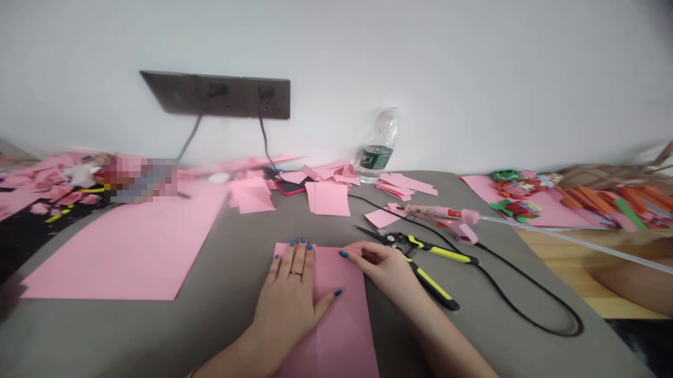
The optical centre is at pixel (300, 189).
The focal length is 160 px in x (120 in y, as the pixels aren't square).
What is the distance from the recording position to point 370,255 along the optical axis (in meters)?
0.27

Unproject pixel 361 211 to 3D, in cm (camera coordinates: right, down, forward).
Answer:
(13.2, 6.3, 35.6)

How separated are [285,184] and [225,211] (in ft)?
0.51

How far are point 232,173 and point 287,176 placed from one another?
14.5 centimetres

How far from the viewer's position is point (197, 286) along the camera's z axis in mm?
246

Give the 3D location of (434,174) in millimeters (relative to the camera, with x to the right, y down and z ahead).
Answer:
(388, -57, 476)

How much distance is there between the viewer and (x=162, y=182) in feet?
1.18

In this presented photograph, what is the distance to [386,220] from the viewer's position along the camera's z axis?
1.103 feet

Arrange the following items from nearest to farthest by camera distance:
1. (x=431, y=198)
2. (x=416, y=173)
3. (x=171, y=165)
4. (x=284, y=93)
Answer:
(x=284, y=93) → (x=171, y=165) → (x=431, y=198) → (x=416, y=173)

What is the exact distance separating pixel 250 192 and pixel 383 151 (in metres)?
0.33

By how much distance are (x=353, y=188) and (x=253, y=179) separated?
0.24 m

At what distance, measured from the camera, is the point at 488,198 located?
415 mm

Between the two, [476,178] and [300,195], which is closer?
[300,195]

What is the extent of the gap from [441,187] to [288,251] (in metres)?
0.44

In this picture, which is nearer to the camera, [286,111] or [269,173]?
[286,111]

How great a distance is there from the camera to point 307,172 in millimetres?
446

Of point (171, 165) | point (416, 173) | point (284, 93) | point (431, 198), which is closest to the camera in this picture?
point (284, 93)

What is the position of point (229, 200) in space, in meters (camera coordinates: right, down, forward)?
(-0.158, 0.030, 0.362)

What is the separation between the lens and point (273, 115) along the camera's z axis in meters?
0.34

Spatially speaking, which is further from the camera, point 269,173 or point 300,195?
point 269,173

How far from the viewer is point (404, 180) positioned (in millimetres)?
441

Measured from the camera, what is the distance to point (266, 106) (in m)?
0.32

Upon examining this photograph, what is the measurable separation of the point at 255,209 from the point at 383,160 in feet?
1.04
